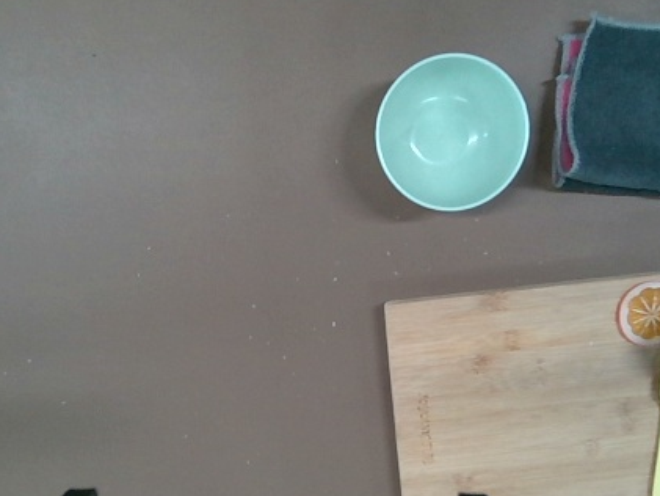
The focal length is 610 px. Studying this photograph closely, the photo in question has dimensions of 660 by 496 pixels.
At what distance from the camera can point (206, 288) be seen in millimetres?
546

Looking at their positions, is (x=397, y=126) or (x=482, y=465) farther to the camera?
(x=482, y=465)

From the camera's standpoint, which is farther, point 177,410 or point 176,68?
point 177,410

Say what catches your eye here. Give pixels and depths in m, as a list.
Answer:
- green bowl [452, 131]: 0.516 m
- folded grey cloth [634, 104]: 0.509 m
- cutting board [524, 394]: 0.543 m
- orange slice [648, 313]: 0.530 m

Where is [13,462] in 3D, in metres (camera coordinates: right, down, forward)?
(-0.306, 0.206, 0.566)

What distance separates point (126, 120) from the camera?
52.9cm

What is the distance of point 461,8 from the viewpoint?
1.701 feet

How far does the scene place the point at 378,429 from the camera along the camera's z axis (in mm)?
562

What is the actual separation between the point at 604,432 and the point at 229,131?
434mm

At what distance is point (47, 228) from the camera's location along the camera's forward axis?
53.9cm

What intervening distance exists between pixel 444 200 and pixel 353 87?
0.12m

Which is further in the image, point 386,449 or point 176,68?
point 386,449

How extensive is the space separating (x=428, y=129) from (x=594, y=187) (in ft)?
0.51

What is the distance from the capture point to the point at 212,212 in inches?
21.18

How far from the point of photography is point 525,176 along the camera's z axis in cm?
53.4

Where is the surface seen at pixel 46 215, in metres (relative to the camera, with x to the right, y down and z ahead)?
(-0.253, -0.028, 0.538)

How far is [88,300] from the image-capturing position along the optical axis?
54.7 cm
